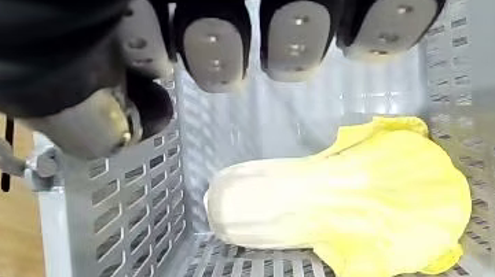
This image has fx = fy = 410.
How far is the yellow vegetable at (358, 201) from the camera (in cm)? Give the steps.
Actual size ≈ 19.4 cm
Endpoints: (209, 221), (468, 188)
Size in the image = sqrt((468 - 209)^2 + (221 - 188)^2) = 261 px
Depth = focal length * actual size / size in the image = 410 * 19.4 / 261 = 30.5 cm
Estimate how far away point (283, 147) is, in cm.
37.4
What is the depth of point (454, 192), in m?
0.290
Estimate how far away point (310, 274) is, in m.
0.297
